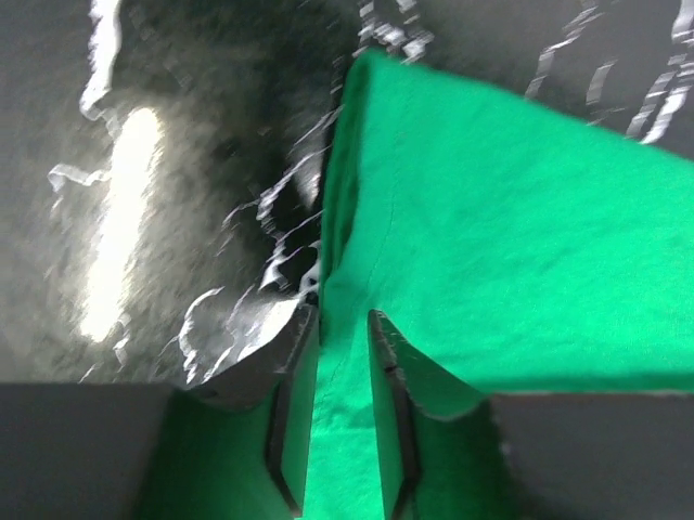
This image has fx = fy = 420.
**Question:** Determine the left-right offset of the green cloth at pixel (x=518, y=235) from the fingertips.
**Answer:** Right 0.071 m

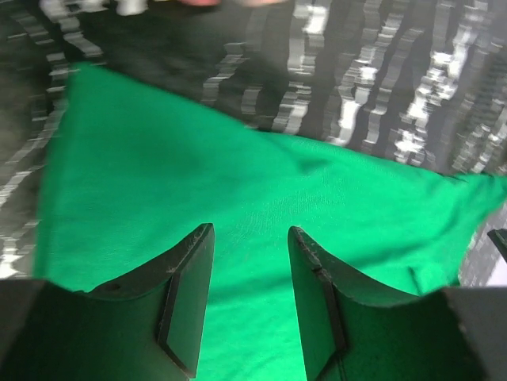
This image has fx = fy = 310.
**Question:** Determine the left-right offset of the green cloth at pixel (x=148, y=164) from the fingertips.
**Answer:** Left 0.050 m

